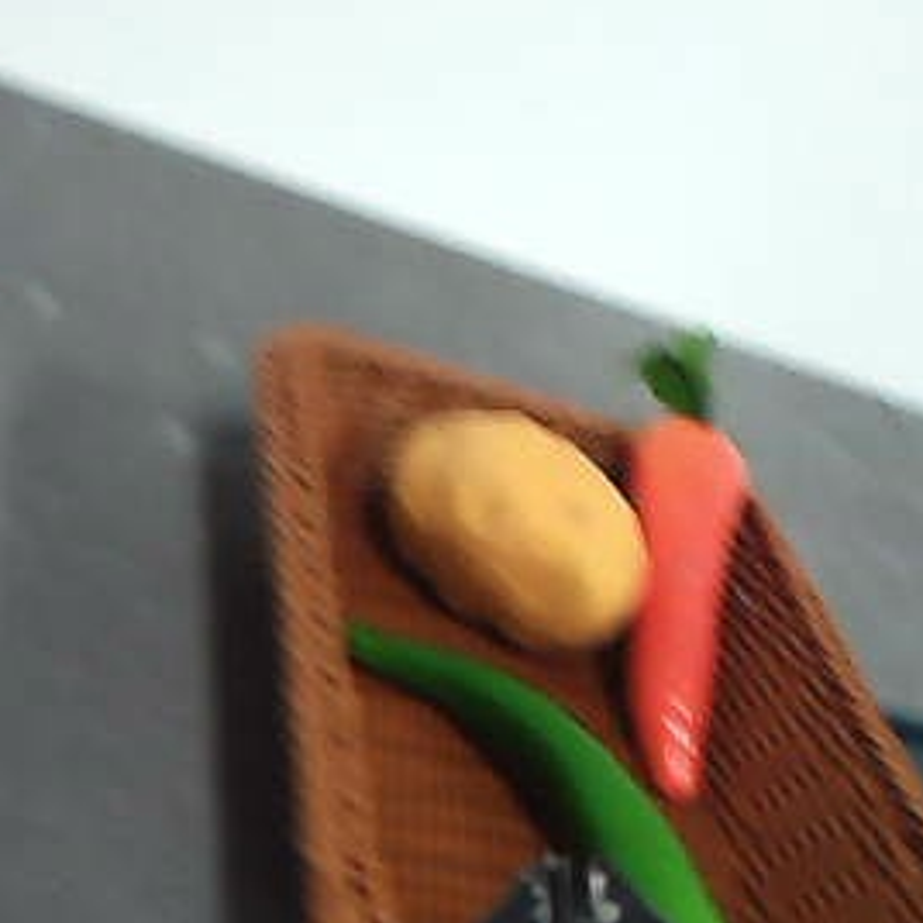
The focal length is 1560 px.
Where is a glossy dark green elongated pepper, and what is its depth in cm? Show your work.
Position in the image: (556, 759)
Edge pixels: (542, 816), (604, 746)
Size in pixels = √((604 - 542)² + (816 - 746)²) = 94 px
Physical size ≈ 2.6 cm
Depth = focal length × physical size / size in pixels = 1560 × 2.6 / 94 = 43.1 cm
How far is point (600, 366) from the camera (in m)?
0.766
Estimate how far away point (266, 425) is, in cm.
45.5
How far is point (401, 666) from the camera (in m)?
0.463
